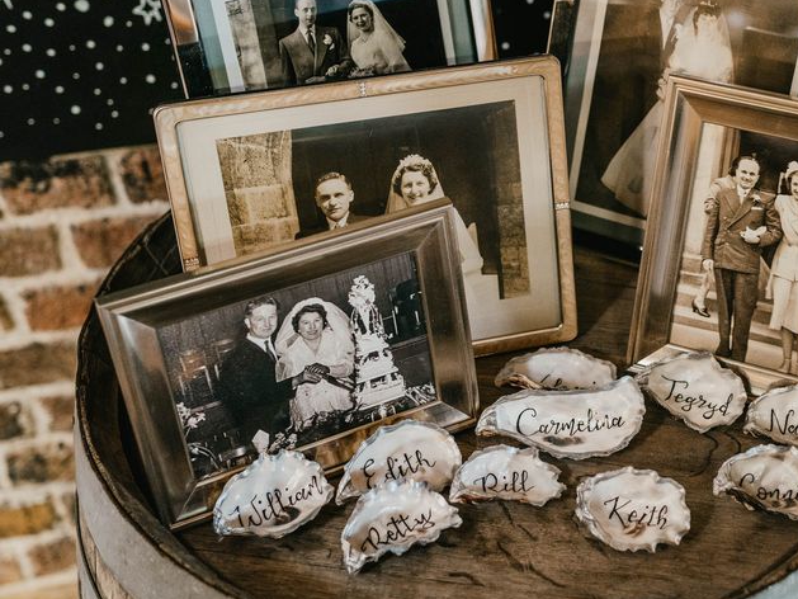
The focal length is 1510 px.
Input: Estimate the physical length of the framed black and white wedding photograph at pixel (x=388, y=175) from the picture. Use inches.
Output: 11.3 inches.
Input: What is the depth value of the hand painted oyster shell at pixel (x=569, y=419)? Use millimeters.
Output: 1001 millimeters.
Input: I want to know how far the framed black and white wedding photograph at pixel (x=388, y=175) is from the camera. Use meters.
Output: 1.062 meters.
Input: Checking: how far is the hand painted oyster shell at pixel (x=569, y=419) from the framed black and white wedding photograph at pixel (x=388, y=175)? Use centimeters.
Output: 21.4 centimeters.
